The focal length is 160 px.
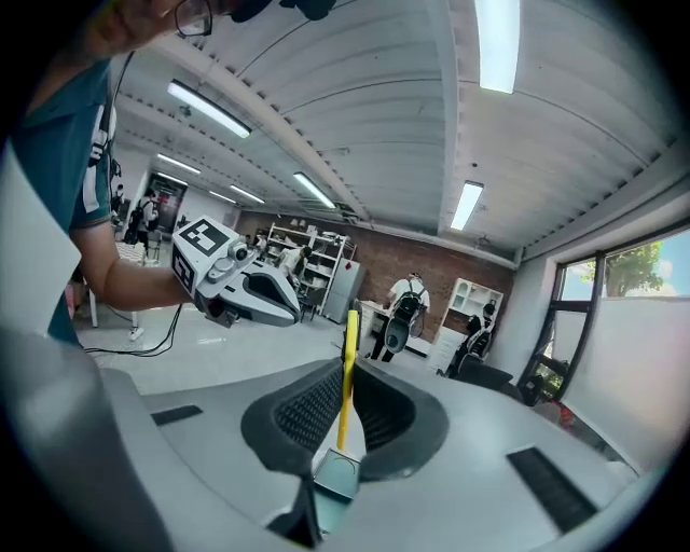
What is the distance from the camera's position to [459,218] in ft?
7.306

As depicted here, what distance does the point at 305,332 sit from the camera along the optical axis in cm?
310.9

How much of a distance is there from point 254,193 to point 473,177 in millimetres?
7039

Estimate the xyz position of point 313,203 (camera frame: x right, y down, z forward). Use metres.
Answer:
(-1.092, -2.290, 4.817)

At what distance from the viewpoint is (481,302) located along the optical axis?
3115 mm

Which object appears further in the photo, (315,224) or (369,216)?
(315,224)

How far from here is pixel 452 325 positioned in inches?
135.52

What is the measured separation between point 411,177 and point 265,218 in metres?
6.411

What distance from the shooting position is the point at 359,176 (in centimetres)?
289.8

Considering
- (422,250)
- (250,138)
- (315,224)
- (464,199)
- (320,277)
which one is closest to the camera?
(464,199)

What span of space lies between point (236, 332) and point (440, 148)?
3801mm

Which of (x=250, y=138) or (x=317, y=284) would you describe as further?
(x=317, y=284)

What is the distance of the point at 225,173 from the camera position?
13.849 feet

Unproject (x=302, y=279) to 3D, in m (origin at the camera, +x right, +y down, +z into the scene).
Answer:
(-1.383, 0.118, 4.847)

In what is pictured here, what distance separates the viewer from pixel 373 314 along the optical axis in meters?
3.885

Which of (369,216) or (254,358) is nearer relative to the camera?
(254,358)

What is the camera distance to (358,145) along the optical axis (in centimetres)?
202.5

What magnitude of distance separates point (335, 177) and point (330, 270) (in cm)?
235.7

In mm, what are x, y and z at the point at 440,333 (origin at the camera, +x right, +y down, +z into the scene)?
(1979, 1238, 3112)

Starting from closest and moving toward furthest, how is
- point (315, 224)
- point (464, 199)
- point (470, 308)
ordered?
point (464, 199) → point (470, 308) → point (315, 224)

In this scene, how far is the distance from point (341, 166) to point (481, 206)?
8.598 feet

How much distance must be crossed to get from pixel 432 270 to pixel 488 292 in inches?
57.58

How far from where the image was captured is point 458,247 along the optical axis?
337.2 cm
